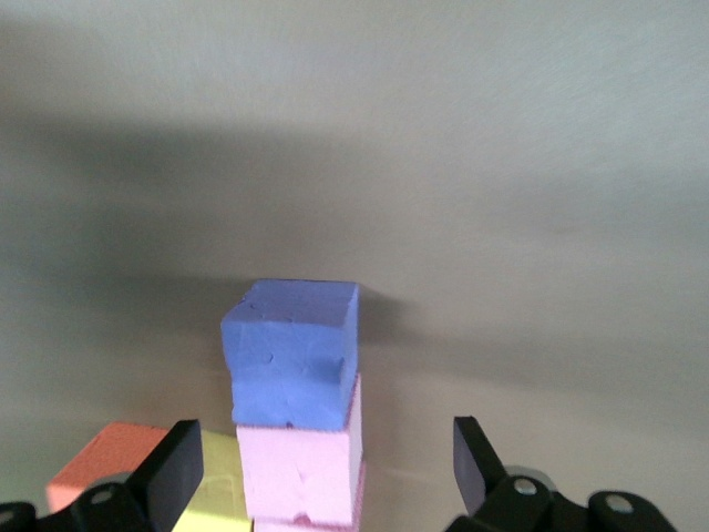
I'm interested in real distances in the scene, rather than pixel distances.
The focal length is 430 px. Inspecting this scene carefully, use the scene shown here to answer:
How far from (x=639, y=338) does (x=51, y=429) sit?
0.41 meters

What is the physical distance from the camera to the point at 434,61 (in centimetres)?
21.2

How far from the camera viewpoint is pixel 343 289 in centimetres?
24.5

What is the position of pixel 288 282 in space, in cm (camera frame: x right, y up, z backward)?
(-4.0, -0.8, -25.3)

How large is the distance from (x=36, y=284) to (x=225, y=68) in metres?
0.19

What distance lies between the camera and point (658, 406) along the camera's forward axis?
10.23 inches

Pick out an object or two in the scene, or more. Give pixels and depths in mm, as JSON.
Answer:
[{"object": "purple block", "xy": [294, 349], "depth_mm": 205}, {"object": "pink block", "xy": [300, 459], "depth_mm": 226}]

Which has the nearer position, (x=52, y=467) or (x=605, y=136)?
(x=605, y=136)

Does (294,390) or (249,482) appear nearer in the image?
(294,390)

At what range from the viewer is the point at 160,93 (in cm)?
22.9

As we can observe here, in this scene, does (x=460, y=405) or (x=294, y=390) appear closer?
(x=294, y=390)

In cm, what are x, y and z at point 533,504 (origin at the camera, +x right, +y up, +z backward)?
(4.1, -5.5, -9.8)

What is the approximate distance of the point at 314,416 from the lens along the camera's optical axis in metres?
0.22

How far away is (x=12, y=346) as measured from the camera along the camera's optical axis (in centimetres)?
29.4

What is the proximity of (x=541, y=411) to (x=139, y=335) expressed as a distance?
0.866ft

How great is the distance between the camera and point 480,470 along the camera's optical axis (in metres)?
0.12

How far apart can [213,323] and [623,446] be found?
0.27m

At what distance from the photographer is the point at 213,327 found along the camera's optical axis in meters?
0.27
